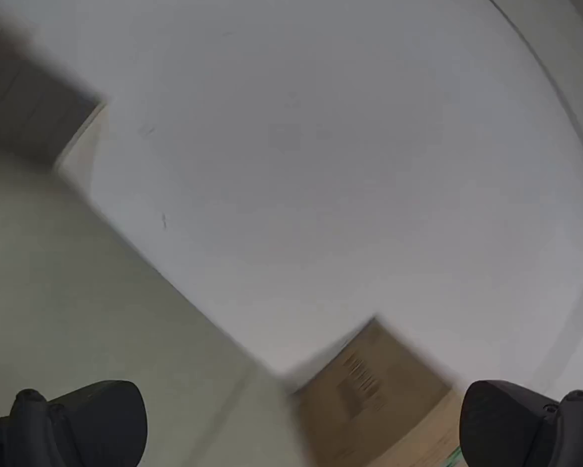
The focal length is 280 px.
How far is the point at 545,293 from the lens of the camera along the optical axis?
4.020ft

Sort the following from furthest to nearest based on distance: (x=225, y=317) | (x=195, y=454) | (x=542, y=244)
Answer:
(x=542, y=244)
(x=225, y=317)
(x=195, y=454)

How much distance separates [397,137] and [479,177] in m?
0.481

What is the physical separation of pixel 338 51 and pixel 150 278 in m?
1.228

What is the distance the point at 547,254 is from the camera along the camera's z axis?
1238mm

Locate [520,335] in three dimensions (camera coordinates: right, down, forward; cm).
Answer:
(132.8, 56.7, 121.4)

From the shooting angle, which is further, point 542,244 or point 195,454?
point 542,244

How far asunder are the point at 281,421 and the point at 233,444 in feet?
1.220

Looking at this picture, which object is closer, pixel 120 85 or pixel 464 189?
pixel 120 85

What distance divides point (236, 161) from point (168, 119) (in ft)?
1.150

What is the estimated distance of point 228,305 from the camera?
1.094 meters

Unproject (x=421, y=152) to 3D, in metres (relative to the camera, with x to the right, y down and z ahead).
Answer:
(0.576, -0.370, 1.154)

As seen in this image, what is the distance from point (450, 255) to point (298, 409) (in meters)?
0.964

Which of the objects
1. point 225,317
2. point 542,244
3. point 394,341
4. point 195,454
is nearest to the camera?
point 195,454

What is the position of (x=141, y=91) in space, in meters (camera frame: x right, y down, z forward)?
(-0.649, -0.621, 1.027)

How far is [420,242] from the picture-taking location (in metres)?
1.173

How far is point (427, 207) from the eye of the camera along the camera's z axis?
3.832ft

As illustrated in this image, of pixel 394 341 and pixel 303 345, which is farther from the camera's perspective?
pixel 303 345

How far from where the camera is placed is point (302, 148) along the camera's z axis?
1.112 meters

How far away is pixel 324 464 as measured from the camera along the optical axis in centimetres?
65.8

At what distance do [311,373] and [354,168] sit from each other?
89.8 cm

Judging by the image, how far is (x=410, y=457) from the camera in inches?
22.66

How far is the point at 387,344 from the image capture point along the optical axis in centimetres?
98.3
